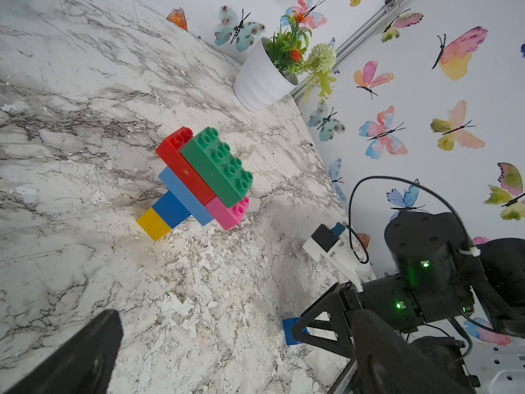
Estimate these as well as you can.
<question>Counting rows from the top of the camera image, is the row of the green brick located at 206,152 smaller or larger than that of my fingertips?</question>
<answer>smaller</answer>
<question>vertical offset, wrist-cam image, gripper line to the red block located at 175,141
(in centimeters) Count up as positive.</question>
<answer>2.4</answer>
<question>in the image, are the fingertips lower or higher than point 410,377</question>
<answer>higher</answer>
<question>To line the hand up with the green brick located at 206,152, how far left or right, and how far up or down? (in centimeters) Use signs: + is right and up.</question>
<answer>(-2.3, 1.9)</answer>
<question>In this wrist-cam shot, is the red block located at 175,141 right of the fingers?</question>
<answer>no</answer>
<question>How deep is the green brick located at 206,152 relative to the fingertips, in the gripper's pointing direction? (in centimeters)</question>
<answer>12.4</answer>
